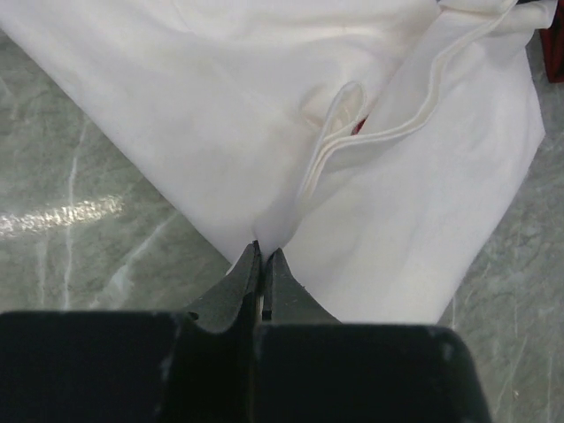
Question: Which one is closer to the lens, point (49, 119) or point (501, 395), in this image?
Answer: point (49, 119)

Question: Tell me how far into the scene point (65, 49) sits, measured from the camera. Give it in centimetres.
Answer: 18.8 centimetres

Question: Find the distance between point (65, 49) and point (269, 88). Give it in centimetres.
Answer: 11.8 centimetres

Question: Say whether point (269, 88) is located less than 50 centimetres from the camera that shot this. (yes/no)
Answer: yes

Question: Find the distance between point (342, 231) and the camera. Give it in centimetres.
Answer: 23.0 centimetres

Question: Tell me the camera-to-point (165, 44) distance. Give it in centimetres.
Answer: 20.5 centimetres

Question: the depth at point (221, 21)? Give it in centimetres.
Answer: 21.6 centimetres

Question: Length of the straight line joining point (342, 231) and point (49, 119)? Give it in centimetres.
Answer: 18.5 centimetres

